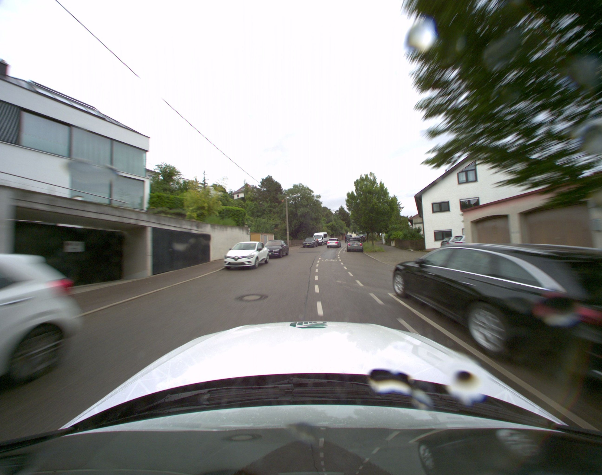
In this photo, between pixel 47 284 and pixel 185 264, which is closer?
pixel 47 284

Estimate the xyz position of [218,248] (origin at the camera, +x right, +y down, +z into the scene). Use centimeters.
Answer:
(-657, 95, 1711)

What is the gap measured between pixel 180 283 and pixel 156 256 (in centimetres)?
327

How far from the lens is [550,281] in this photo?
244 centimetres

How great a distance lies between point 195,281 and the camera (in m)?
8.94

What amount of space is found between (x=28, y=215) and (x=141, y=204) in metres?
16.4

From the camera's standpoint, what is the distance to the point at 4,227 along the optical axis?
18.0ft

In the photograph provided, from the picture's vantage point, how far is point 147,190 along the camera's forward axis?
20.8 m

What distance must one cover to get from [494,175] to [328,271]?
7535 millimetres

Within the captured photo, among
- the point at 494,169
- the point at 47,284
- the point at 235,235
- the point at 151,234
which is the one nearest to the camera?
the point at 47,284

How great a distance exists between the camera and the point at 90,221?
787cm

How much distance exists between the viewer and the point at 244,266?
37.7ft

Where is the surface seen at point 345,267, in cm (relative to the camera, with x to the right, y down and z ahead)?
(224, 171, 1249)

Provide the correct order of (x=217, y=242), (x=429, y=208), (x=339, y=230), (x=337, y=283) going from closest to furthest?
(x=337, y=283)
(x=217, y=242)
(x=429, y=208)
(x=339, y=230)

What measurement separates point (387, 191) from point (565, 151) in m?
23.5

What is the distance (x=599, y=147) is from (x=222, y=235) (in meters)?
18.1

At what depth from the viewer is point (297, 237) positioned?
160 ft

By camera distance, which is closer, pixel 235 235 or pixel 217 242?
pixel 217 242

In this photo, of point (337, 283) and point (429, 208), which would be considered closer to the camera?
point (337, 283)

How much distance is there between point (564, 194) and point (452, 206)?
1942cm

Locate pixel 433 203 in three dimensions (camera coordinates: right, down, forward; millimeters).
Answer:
(12281, -3133, 21628)

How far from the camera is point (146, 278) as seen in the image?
33.1 feet

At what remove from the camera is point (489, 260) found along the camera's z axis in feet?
10.7
